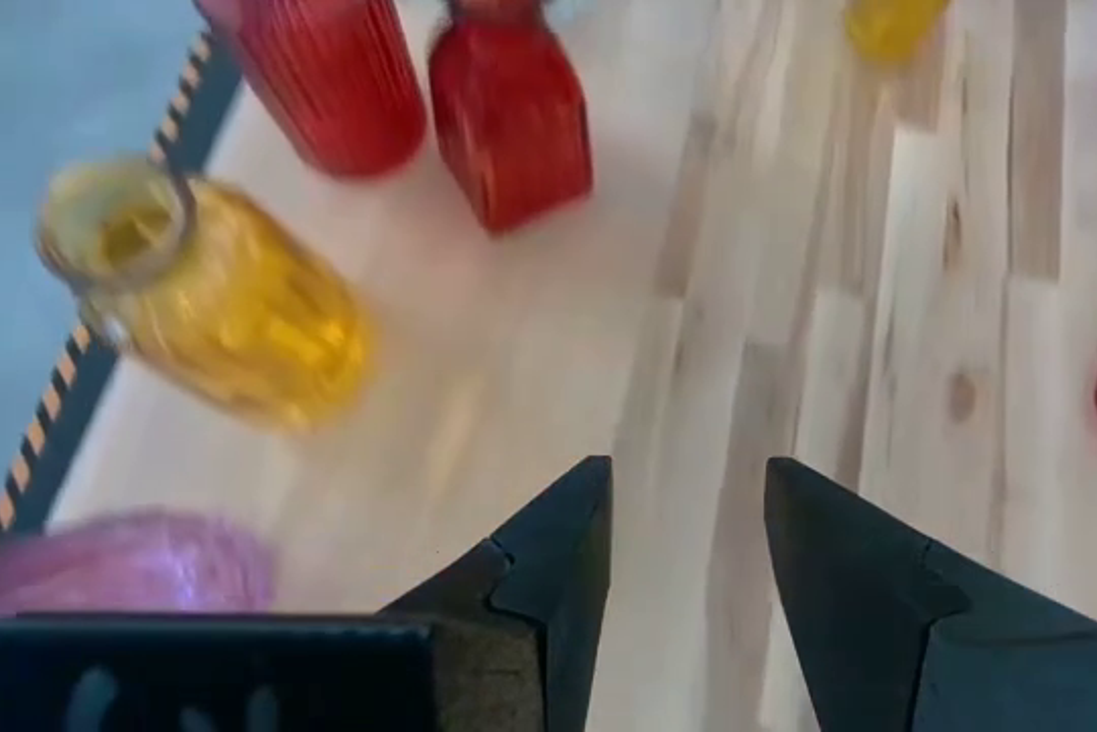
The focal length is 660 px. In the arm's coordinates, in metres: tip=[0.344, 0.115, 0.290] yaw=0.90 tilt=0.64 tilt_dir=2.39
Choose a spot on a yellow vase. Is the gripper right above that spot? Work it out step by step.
Yellow vase: at (212, 297)
Spot straight below the gripper: (627, 545)
Error right in the picture ~ -0.122 m
Error up in the picture ~ 0.056 m
Picture right, in the arm's axes = (cos(yaw), sin(yaw)) = (cos(0.90), sin(0.90)) = (0.622, 0.783)
Picture up, in the arm's axes = (-sin(yaw), cos(yaw)) = (-0.783, 0.622)
Move = error right * picture right + error up * picture up = -0.122 * (0.622, 0.783) + 0.056 * (-0.783, 0.622) = (-0.120, -0.061) m
Goal = tip + move = (0.344, 0.115) + (-0.120, -0.061) = (0.224, 0.054) m
Distance to move = sqrt((-0.120)**2 + (-0.061)**2) = 0.135 m
Lined up (within 0.02 m)? 0.135 >= 0.02, so no
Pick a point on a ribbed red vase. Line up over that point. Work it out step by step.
Ribbed red vase: at (319, 51)
Spot straight below the gripper: (627, 545)
Error right in the picture ~ -0.109 m
Error up in the picture ~ 0.147 m
Picture right, in the arm's axes = (cos(yaw), sin(yaw)) = (cos(0.90), sin(0.90)) = (0.622, 0.783)
Picture up, in the arm's axes = (-sin(yaw), cos(yaw)) = (-0.783, 0.622)
Move = error right * picture right + error up * picture up = -0.109 * (0.622, 0.783) + 0.147 * (-0.783, 0.622) = (-0.183, 0.006) m
Goal = tip + move = (0.344, 0.115) + (-0.183, 0.006) = (0.161, 0.121) m
Distance to move = sqrt((-0.183)**2 + 0.006**2) = 0.183 m
Lined up before moving (within 0.02 m)? 0.183 >= 0.02, so no
